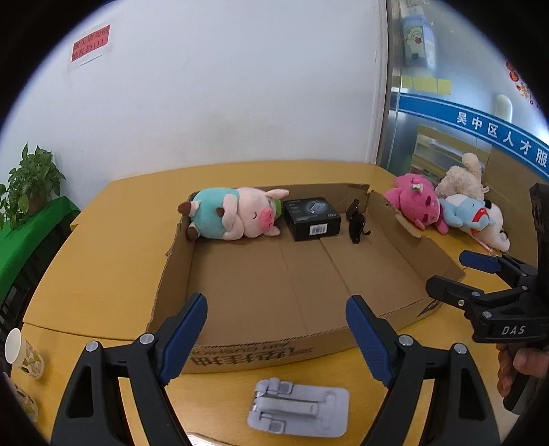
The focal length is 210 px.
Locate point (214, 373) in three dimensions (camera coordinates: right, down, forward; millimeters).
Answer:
(-72, 160, 199)

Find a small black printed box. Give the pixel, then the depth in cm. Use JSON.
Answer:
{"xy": [312, 218], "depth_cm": 39.7}

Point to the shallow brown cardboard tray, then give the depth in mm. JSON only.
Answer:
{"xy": [405, 240], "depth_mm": 374}

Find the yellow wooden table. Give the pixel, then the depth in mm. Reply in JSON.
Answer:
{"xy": [103, 274], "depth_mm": 292}

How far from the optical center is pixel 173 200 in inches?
21.58

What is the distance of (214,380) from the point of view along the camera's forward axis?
19.2 centimetres

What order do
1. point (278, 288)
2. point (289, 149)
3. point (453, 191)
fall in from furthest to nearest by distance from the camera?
1. point (289, 149)
2. point (453, 191)
3. point (278, 288)

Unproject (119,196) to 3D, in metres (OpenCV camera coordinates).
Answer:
(-0.554, -0.138, 0.581)

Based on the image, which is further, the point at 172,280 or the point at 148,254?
the point at 148,254

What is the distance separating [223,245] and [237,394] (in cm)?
26.4

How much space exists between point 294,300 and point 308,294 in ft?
0.08

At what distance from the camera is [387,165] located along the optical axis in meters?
0.95

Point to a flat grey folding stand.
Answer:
(298,410)

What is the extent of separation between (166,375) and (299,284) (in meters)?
0.27

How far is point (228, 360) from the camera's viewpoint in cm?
17.5

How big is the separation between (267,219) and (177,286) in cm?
19.7

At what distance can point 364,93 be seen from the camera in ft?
2.51

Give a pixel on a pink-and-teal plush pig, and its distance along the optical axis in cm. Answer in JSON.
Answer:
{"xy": [233, 216], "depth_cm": 36.0}

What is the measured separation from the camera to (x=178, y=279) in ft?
0.86

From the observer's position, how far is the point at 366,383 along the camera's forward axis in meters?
0.19

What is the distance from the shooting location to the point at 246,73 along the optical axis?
0.64m

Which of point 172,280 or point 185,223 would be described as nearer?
point 172,280
